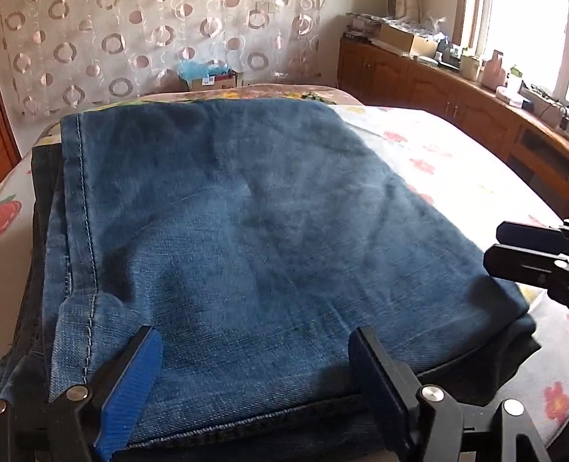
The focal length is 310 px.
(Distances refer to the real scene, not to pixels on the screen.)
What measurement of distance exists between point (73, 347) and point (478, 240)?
28.6 cm

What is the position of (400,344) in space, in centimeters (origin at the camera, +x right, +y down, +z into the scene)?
(4.6, 4.3, 10.7)

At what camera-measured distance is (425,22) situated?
154.4 cm

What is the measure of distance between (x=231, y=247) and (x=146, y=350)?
0.063 m

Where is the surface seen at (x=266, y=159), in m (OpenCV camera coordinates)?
(-0.011, -0.046, 0.194)

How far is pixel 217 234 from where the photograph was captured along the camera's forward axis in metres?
0.138

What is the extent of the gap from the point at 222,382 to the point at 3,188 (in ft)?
1.139

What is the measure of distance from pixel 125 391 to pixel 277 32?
219.5 centimetres

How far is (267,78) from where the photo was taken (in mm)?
1945

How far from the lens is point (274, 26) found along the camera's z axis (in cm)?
173.1

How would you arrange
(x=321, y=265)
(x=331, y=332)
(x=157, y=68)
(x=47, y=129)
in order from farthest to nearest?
1. (x=157, y=68)
2. (x=47, y=129)
3. (x=321, y=265)
4. (x=331, y=332)

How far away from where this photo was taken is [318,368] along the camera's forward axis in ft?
0.319

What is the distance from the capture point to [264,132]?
0.694 feet

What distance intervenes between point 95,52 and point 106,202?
1.997m

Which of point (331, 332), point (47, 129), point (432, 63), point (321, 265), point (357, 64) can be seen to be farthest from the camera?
point (357, 64)

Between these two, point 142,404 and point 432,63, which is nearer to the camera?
point 142,404

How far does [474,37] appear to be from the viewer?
1407 millimetres

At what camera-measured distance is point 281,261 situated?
0.136 m

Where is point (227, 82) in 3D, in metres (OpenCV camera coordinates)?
(-0.330, -0.919, 1.713)

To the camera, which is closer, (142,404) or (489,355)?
(142,404)

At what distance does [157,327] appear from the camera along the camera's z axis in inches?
3.90

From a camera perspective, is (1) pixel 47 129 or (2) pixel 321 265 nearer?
(2) pixel 321 265

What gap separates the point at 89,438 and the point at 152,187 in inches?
5.17
